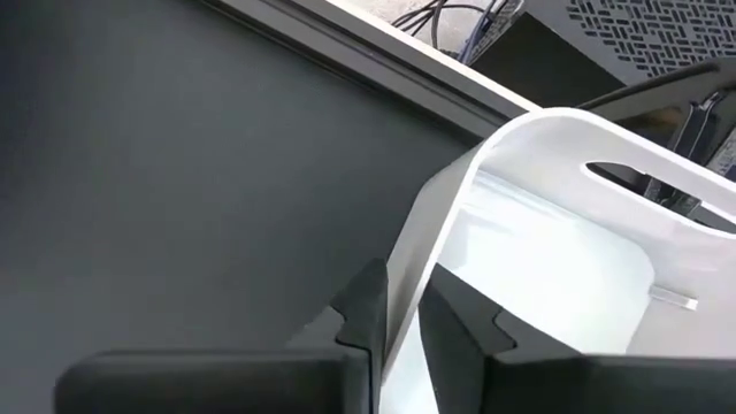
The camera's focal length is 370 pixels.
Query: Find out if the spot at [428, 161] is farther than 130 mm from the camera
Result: yep
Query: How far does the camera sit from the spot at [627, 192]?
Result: 132 mm
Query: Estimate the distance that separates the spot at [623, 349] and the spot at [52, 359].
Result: 263 mm
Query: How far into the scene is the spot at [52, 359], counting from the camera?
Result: 162 mm
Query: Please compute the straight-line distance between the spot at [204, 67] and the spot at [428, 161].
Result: 107 mm
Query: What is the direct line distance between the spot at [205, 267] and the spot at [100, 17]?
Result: 115 mm
